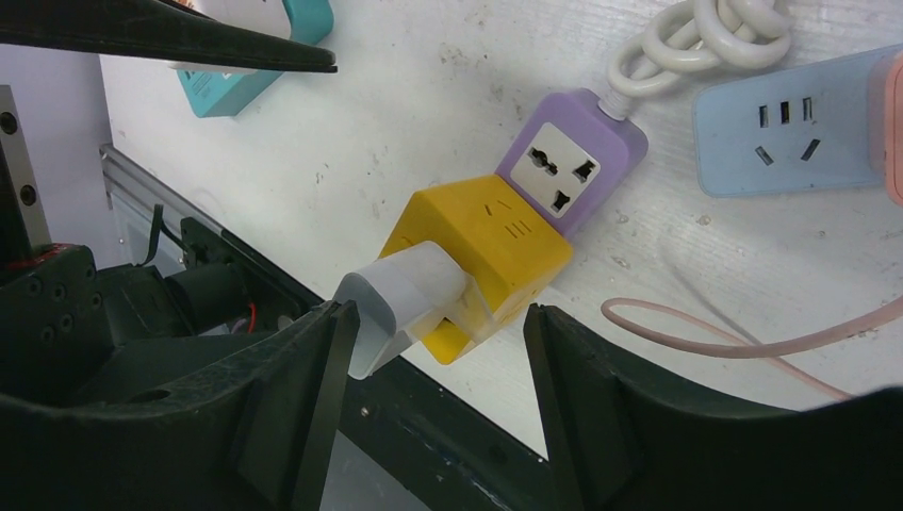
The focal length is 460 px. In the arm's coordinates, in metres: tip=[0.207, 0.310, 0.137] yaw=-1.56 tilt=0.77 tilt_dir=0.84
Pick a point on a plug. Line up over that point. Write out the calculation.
Plug: pixel (575, 151)
Going straight down, the gripper lands at: (509, 264)
Offset right in the image ≈ 0.004 m
Offset up in the image ≈ 0.039 m
Image right, in the arm's axes = (cos(yaw), sin(yaw)) = (cos(-1.56), sin(-1.56)) = (0.011, -1.000)
Image up, in the arm's axes = (-sin(yaw), cos(yaw)) = (1.000, 0.011)
Move = offset right × image right + offset up × image up = 0.004 × (0.011, -1.000) + 0.039 × (1.000, 0.011) = (0.039, -0.004) m
Goal = tip + move = (0.207, 0.310) + (0.039, -0.004) = (0.246, 0.306) m
Length of the move = √(0.039² + (-0.004)²) = 0.039 m
Already lined up (within 0.02 m)? 0.039 ≥ 0.02, so no
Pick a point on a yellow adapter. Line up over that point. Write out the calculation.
Yellow adapter: pixel (469, 215)
Going straight down, the gripper lands at: (509, 264)
Offset right in the image ≈ -0.022 m
Offset up in the image ≈ 0.016 m
Image right, in the arm's axes = (cos(yaw), sin(yaw)) = (cos(-1.56), sin(-1.56)) = (0.011, -1.000)
Image up, in the arm's axes = (-sin(yaw), cos(yaw)) = (1.000, 0.011)
Move = offset right × image right + offset up × image up = -0.022 × (0.011, -1.000) + 0.016 × (1.000, 0.011) = (0.016, 0.022) m
Goal = tip + move = (0.207, 0.310) + (0.016, 0.022) = (0.223, 0.332) m
Length of the move = √(0.016² + 0.022²) = 0.027 m
Already lined up (within 0.02 m)? 0.027 ≥ 0.02, so no
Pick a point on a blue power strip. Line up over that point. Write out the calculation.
Blue power strip: pixel (778, 121)
Going straight down, the gripper lands at: (509, 264)
Offset right in the image ≈ 0.078 m
Offset up in the image ≈ 0.056 m
Image right, in the arm's axes = (cos(yaw), sin(yaw)) = (cos(-1.56), sin(-1.56)) = (0.011, -1.000)
Image up, in the arm's axes = (-sin(yaw), cos(yaw)) = (1.000, 0.011)
Move = offset right × image right + offset up × image up = 0.078 × (0.011, -1.000) + 0.056 × (1.000, 0.011) = (0.057, -0.077) m
Goal = tip + move = (0.207, 0.310) + (0.057, -0.077) = (0.264, 0.233) m
Length of the move = √(0.057² + (-0.077)²) = 0.096 m
Already lined up (within 0.02 m)? 0.096 ≥ 0.02, so no
